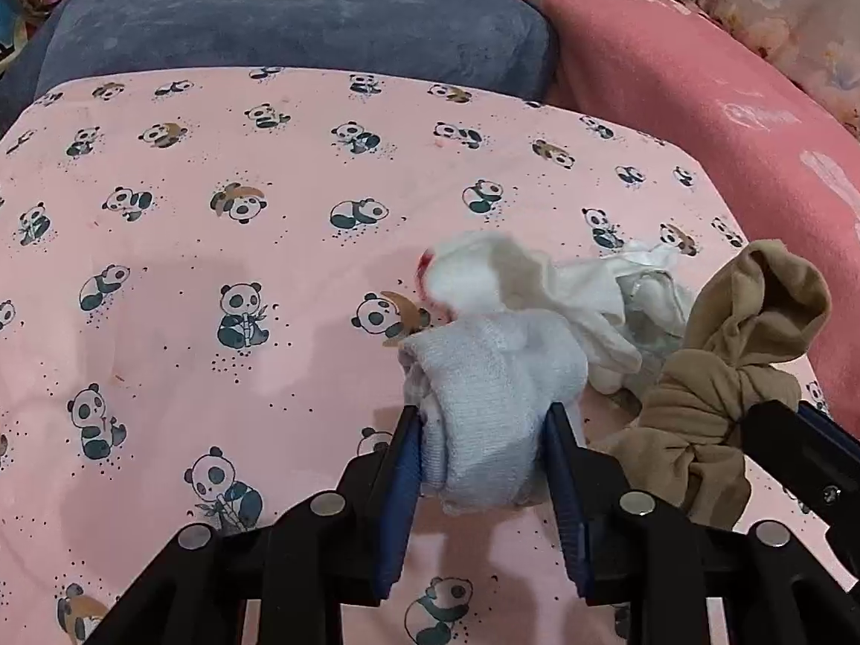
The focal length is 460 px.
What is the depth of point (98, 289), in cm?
16.9
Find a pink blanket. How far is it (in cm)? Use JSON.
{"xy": [841, 211], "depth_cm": 40.1}
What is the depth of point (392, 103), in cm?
31.6
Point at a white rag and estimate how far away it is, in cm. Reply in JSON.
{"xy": [485, 379], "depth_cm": 11.0}
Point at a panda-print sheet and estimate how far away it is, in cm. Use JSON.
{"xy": [159, 339], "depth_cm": 16.9}
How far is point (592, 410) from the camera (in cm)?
20.7
